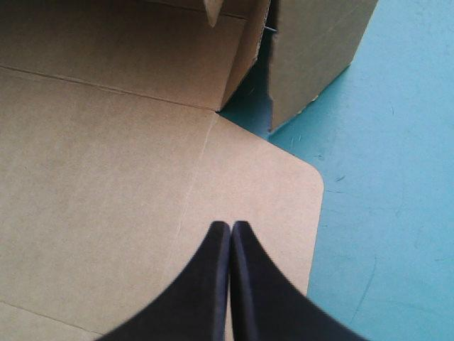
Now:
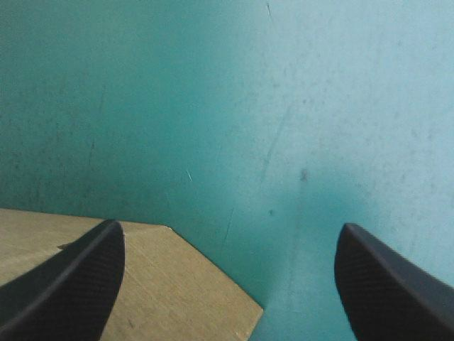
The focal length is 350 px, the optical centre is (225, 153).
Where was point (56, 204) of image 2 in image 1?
out of view
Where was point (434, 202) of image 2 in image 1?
out of view
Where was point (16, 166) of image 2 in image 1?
out of view
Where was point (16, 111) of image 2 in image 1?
out of view
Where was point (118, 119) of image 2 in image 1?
out of view
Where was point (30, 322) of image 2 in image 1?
on the gripper
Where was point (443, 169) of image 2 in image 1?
out of view
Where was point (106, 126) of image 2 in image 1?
out of view
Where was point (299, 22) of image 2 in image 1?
out of view
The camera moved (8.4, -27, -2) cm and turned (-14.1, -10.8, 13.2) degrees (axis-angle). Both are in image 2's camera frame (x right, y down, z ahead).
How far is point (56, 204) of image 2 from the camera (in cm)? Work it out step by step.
Match in image 1: out of view, so can't triangulate
Depth ~ 32.8 cm
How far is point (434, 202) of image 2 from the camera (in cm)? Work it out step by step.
Match in image 1: out of view, so can't triangulate
Depth ~ 24.1 cm
